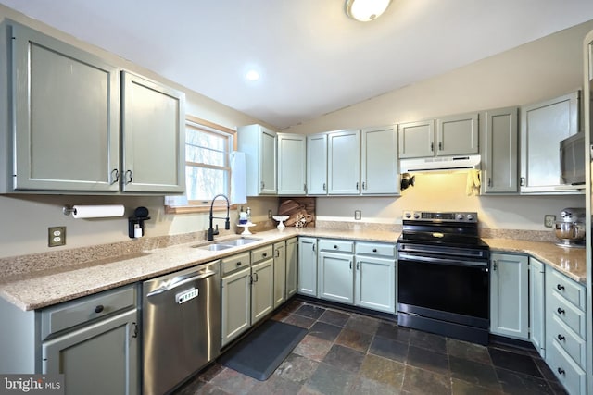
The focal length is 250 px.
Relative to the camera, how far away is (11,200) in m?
1.44

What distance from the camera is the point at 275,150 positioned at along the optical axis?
3350 millimetres

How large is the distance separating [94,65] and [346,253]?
267cm

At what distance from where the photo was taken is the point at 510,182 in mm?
2457

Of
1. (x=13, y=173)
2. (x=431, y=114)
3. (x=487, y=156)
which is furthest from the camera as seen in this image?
(x=431, y=114)

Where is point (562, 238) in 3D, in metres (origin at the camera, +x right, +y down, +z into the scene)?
(2.42, 0.37, 2.29)

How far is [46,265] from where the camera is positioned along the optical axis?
1.57 meters

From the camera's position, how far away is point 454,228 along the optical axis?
2.85m

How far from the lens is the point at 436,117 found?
9.06 ft

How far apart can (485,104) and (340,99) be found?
1.63m

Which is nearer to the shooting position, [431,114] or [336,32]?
[336,32]

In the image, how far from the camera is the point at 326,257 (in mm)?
2988

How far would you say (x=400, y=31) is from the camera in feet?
7.09

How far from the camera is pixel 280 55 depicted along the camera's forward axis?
225 cm

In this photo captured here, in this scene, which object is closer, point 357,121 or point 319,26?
point 319,26

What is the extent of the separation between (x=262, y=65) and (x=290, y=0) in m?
0.70

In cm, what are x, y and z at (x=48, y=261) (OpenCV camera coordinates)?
(-156, 40, 158)

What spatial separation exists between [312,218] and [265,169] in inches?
43.4

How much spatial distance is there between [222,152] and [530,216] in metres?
3.43

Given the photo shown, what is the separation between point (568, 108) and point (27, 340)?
3831 millimetres

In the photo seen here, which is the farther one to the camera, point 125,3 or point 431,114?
point 431,114

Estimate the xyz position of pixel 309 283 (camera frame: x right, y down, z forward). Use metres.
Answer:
(0.15, 1.06, 3.10)

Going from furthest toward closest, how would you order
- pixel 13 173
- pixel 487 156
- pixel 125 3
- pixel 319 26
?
pixel 487 156, pixel 319 26, pixel 125 3, pixel 13 173
